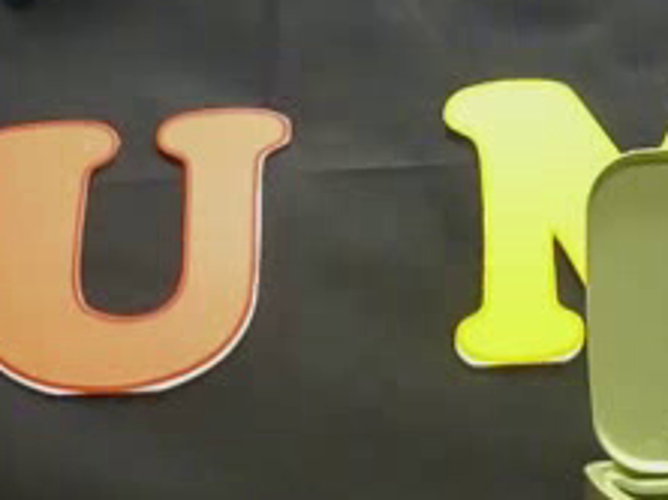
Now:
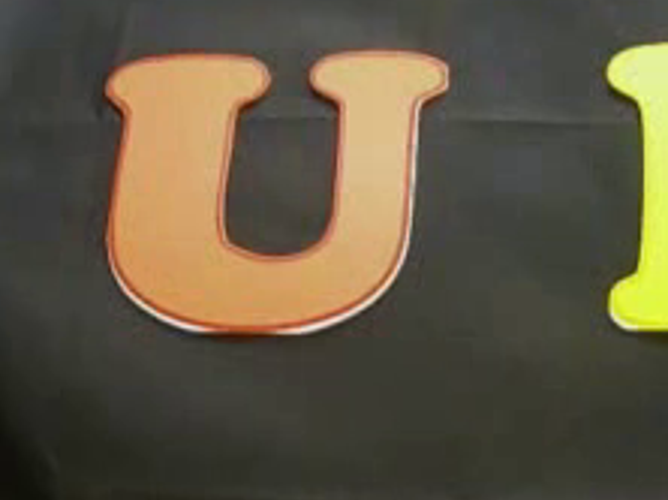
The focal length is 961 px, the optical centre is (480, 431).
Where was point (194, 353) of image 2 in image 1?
[58, 416]
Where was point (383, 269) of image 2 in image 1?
[234, 322]
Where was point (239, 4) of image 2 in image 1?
[87, 67]
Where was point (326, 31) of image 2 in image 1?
[172, 90]
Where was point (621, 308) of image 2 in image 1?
[467, 345]
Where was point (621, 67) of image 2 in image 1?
[458, 108]
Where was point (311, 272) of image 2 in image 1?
[165, 329]
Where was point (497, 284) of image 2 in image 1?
[347, 329]
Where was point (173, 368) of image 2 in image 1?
[39, 431]
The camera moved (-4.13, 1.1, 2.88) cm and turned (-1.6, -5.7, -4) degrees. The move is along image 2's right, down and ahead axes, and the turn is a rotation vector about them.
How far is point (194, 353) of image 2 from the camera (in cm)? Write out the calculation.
In image 1: (58, 416)
Lens distortion: too large to triangulate
Depth ≈ 76.2 cm
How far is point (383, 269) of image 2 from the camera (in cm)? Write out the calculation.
In image 1: (234, 322)
Lens distortion: too large to triangulate
Depth ≈ 77.5 cm
